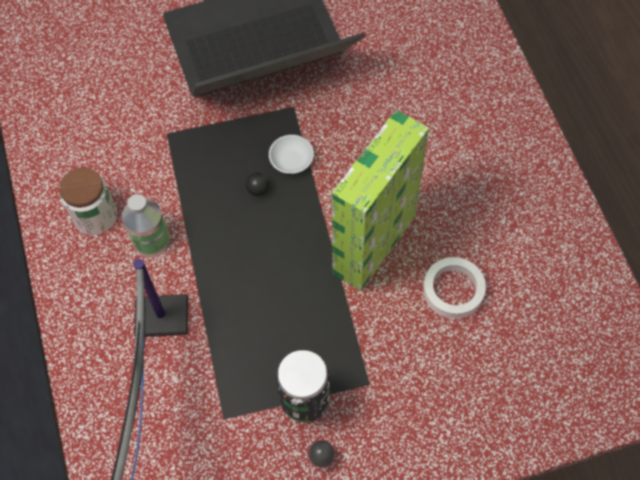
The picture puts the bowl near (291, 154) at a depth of 1.80 m.
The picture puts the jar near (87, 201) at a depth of 1.64 m.
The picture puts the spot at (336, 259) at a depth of 1.63 m.
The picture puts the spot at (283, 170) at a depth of 1.78 m.
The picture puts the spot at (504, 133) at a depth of 1.82 m.
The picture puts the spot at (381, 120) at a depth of 1.83 m.
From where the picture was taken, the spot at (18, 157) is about 1.81 m away.
